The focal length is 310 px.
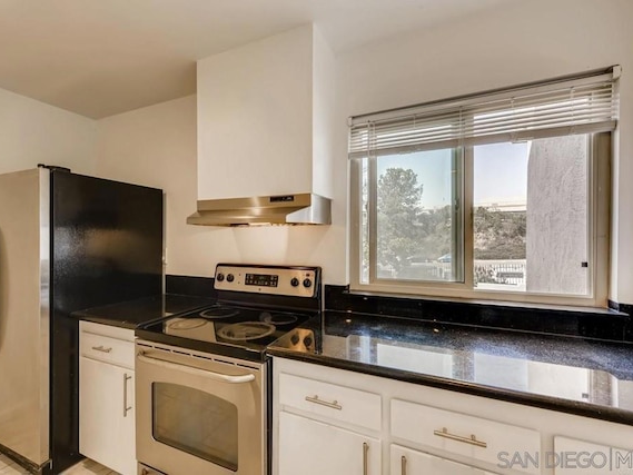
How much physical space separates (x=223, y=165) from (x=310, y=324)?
98cm

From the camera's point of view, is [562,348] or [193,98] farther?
[193,98]

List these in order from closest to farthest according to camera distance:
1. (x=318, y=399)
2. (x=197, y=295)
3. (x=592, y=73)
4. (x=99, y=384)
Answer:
(x=318, y=399) < (x=592, y=73) < (x=99, y=384) < (x=197, y=295)

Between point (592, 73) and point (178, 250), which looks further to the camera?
point (178, 250)

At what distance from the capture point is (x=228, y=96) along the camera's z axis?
1686 mm

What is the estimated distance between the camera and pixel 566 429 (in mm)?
853

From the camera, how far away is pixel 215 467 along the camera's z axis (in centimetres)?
128

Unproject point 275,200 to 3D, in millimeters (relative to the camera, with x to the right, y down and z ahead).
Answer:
(-208, -183, 1539)

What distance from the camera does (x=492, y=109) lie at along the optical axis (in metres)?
1.51

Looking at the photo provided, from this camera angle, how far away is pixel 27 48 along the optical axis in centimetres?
165

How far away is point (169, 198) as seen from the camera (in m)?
2.34

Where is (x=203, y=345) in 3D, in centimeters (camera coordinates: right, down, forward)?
(-48, 46, 129)

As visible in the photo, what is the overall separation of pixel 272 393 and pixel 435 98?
159cm

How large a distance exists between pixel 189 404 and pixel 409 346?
99cm

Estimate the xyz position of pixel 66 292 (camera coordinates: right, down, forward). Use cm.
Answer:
(-136, 30, 163)

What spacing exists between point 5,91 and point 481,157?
10.2 ft

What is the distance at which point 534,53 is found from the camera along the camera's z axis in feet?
4.67

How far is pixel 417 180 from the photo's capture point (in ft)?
5.66

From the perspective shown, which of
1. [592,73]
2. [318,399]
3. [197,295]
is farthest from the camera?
[197,295]

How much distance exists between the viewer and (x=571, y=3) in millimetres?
1363

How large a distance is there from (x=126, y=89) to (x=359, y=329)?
223 centimetres

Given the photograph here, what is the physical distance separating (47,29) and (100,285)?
53.8 inches

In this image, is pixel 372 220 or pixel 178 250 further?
pixel 178 250
